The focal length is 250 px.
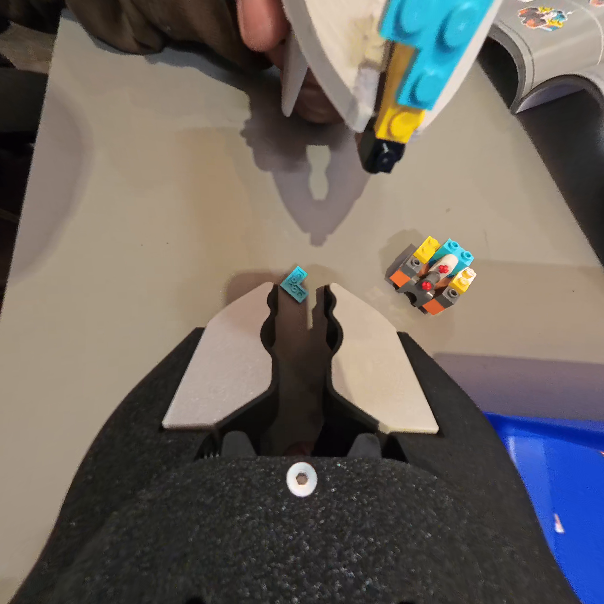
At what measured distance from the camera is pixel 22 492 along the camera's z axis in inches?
5.09

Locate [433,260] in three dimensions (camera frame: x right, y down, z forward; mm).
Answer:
(72, -23, 140)

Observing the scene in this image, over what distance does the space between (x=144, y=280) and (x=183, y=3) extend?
0.156 metres

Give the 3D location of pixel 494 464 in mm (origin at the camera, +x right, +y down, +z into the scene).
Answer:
(43, 37, 57)

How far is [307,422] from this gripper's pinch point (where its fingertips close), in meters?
0.074

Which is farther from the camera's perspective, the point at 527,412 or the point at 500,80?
the point at 500,80

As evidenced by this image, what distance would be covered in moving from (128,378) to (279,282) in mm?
100

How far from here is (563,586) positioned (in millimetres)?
42

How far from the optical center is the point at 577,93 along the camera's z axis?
0.183 meters

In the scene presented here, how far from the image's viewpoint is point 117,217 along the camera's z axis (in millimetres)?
160

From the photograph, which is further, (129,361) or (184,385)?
(129,361)

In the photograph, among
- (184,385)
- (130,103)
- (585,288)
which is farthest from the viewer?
(130,103)

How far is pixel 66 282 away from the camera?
0.151 meters

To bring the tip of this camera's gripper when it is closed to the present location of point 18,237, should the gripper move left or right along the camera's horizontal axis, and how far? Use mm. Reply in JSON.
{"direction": "left", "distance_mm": 175}

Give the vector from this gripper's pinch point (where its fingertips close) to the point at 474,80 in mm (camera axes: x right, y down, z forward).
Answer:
(126, -153, 40)

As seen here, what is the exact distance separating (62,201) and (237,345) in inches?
6.69

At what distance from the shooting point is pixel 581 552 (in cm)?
12.3

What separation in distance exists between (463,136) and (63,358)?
0.945 feet

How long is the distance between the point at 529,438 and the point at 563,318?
0.105 m

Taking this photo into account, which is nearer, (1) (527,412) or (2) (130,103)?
(1) (527,412)

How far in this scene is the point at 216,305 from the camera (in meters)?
0.150

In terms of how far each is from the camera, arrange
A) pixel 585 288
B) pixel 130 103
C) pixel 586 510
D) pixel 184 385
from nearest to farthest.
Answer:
1. pixel 184 385
2. pixel 586 510
3. pixel 585 288
4. pixel 130 103

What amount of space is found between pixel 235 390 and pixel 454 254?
12.3cm

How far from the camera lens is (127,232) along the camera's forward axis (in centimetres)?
15.8

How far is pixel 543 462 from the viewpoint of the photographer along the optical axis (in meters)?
0.087

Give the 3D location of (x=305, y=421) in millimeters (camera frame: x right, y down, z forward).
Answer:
(2, 65, 138)

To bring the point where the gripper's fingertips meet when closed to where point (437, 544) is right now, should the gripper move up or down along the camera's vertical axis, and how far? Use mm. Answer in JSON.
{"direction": "down", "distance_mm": 49}
